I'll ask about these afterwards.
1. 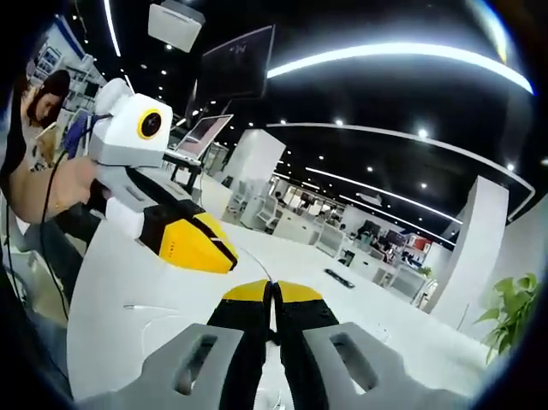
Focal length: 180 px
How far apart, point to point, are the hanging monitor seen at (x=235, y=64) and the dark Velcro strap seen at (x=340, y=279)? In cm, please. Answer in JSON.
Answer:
{"estimate_cm": 105.5}
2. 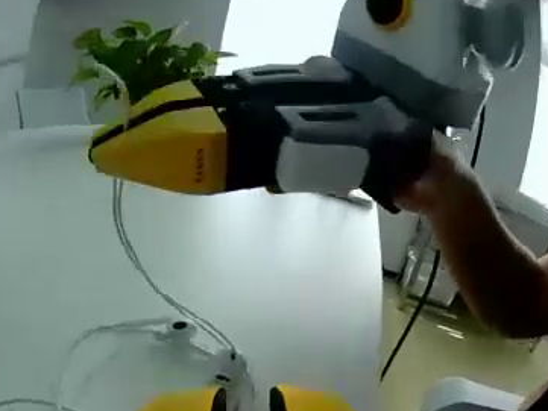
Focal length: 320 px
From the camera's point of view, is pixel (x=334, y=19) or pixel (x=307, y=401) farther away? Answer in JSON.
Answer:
{"estimate": "pixel (x=334, y=19)"}
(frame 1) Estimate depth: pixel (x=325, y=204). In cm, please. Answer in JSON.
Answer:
{"estimate_cm": 482.2}
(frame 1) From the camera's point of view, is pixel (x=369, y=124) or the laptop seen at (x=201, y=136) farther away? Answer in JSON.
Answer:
{"estimate": "pixel (x=369, y=124)"}
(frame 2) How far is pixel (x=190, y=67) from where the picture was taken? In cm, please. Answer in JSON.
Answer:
{"estimate_cm": 75.8}
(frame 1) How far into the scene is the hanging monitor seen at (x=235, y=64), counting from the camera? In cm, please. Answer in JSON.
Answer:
{"estimate_cm": 63.1}
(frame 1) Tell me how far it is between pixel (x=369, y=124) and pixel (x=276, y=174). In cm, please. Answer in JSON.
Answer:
{"estimate_cm": 319.1}
